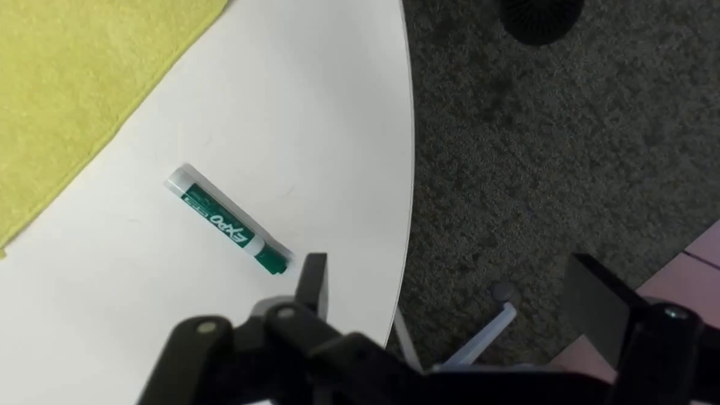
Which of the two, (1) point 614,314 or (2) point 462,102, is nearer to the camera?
(1) point 614,314

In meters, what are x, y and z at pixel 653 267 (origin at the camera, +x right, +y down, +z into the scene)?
(0.877, 0.193, 1.320)

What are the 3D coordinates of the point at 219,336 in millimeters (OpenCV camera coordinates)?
(-33, 31, 104)

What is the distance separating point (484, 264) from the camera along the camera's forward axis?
4.129 ft

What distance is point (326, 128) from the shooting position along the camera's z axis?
36.8 cm

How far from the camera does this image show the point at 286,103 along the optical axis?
0.358m

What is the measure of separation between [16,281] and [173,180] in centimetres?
16.1

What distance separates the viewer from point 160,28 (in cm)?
33.0

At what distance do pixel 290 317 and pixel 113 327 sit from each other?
361 mm

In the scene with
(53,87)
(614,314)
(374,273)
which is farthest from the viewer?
(374,273)

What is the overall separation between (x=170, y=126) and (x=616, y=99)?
1.156 m

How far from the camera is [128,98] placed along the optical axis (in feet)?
1.123

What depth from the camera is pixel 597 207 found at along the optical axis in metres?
1.240

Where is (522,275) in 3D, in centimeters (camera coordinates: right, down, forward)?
(47.0, 21.2, 128.0)

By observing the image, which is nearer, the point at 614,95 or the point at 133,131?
the point at 133,131

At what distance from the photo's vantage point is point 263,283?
0.405 m

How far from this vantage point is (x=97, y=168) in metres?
0.355

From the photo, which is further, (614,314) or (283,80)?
(283,80)

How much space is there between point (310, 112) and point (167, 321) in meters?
0.230

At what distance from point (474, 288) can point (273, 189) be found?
1.019 meters

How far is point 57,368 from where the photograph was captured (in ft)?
1.331

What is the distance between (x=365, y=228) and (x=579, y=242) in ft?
3.517

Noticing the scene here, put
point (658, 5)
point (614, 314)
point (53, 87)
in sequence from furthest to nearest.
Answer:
point (658, 5)
point (53, 87)
point (614, 314)
